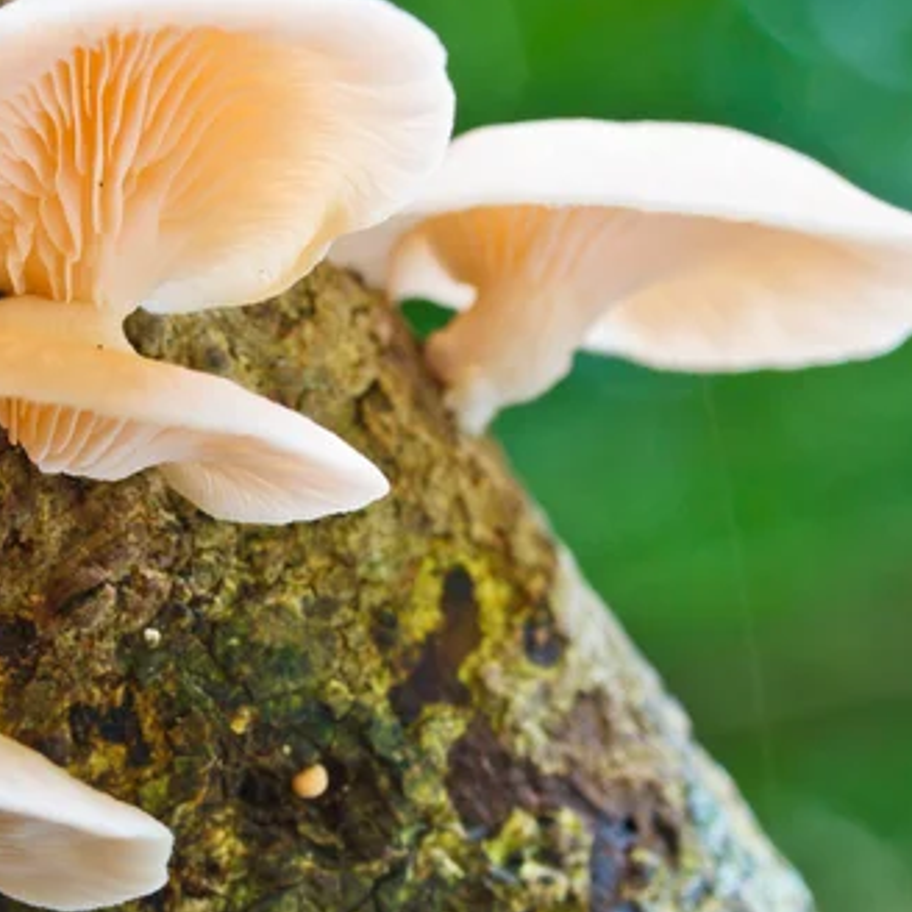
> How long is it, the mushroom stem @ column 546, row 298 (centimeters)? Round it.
~3 cm
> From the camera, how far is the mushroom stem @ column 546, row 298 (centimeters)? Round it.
~21 cm
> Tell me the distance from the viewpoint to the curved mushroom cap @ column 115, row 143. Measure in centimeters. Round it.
~16 cm
